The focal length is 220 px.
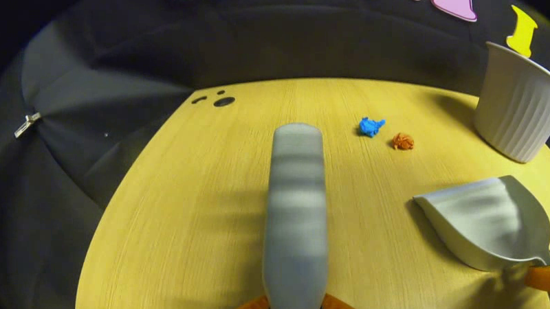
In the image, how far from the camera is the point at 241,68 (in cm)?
57.3

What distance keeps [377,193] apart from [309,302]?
20.9 cm

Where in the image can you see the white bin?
[520,104]

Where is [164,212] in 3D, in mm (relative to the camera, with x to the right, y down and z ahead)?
(-159, 85, 274)

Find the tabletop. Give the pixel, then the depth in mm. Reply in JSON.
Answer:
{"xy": [182, 218], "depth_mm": 261}

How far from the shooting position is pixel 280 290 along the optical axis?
0.309 feet

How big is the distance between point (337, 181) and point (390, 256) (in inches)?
5.22

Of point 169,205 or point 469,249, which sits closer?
point 469,249

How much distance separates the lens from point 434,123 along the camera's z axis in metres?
0.383

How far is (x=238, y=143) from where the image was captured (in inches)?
15.05

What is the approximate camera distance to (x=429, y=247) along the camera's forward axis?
0.593 ft

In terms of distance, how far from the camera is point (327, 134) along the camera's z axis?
37.3cm

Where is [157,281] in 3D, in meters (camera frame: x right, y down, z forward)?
(-0.142, 0.157, 0.187)

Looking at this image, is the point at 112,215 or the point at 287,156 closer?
the point at 287,156

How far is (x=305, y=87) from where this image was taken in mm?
554

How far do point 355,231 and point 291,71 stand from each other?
0.515 m

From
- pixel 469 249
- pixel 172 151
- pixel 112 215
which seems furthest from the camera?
pixel 172 151

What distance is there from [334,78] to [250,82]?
0.240 metres

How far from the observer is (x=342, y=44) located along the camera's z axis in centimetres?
48.9
